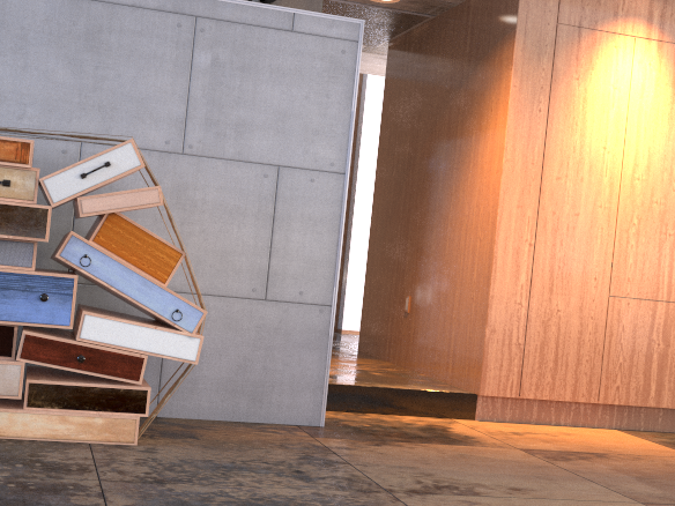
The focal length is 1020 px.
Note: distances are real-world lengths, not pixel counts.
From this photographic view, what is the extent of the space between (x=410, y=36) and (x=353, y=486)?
15.6 ft

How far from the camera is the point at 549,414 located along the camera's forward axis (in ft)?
20.8

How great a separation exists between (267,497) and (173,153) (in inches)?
82.6

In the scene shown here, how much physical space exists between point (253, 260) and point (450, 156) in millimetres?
2195

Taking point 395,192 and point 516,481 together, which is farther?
point 395,192

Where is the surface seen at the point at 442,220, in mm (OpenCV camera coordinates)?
(706, -223, 6977)

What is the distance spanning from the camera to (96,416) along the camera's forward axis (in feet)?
14.1

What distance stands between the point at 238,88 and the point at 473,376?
2.32 m

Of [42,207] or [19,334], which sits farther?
[19,334]

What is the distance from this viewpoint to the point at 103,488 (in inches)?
138

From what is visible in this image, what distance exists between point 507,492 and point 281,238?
1810mm

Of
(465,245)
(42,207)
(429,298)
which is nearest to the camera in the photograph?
(42,207)

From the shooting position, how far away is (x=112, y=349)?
4.31m

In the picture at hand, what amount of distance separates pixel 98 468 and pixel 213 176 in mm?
1836

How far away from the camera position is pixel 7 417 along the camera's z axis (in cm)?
417

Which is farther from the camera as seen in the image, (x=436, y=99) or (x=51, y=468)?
(x=436, y=99)

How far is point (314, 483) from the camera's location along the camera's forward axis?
13.0ft

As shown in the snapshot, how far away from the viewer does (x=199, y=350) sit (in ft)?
14.5

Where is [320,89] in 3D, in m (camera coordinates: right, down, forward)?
(-0.09, -0.85, 5.33)

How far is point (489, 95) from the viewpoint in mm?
6447

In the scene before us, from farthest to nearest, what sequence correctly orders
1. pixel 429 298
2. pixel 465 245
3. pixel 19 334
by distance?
pixel 429 298, pixel 465 245, pixel 19 334

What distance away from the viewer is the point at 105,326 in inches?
170

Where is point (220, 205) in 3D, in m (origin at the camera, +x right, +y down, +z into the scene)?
(-0.60, -0.24, 5.19)
